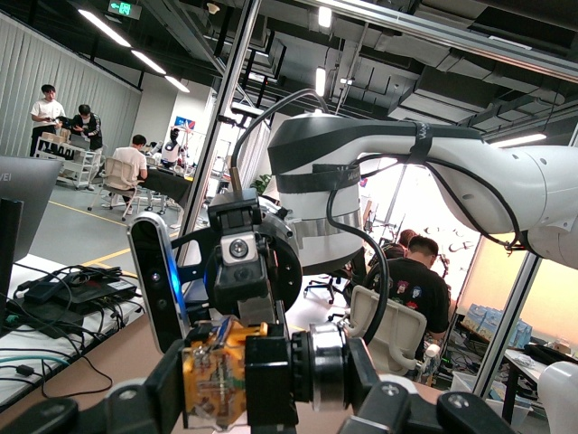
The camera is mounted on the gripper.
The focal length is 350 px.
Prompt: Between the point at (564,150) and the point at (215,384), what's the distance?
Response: 0.501 m

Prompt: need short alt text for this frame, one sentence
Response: Robot arm and gripper in an open workspace with people in the background.

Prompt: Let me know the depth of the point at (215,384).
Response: 0.129 m

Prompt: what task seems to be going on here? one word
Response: Unclear

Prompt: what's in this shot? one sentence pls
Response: A white robot arm with a black gripper and camera fills the foreground of a busy lab or workshop, with several people working in the background.

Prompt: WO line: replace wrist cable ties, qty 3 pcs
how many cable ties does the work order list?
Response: 3 pcs

